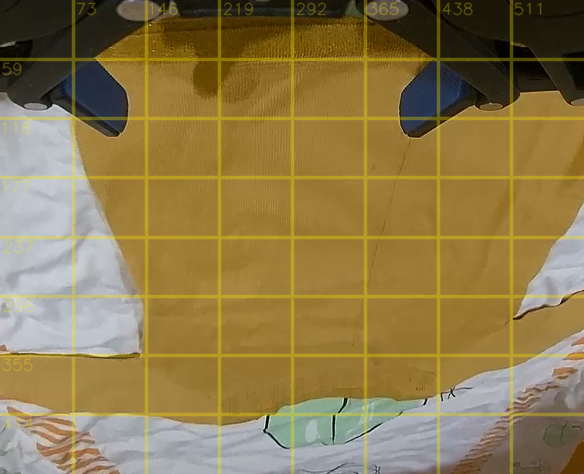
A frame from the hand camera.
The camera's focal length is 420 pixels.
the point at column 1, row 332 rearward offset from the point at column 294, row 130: 88 mm
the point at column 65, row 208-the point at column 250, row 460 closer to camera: the point at column 65, row 208
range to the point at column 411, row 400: 526 mm
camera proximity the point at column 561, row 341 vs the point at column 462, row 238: the point at column 462, row 238
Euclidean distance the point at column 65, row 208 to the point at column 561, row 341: 607 mm
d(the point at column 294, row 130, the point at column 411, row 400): 447 mm
